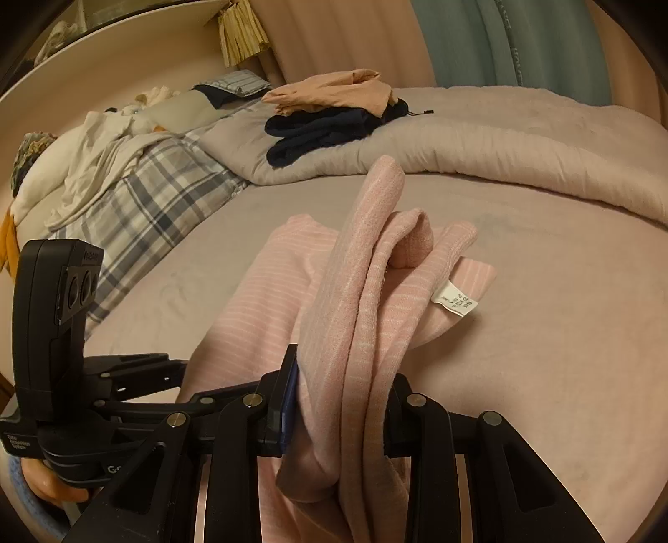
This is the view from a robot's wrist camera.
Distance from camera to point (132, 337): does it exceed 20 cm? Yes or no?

Yes

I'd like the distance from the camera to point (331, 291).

About 8.7 cm.

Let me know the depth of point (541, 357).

It's about 13.7 cm away.

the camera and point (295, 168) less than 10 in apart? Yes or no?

No

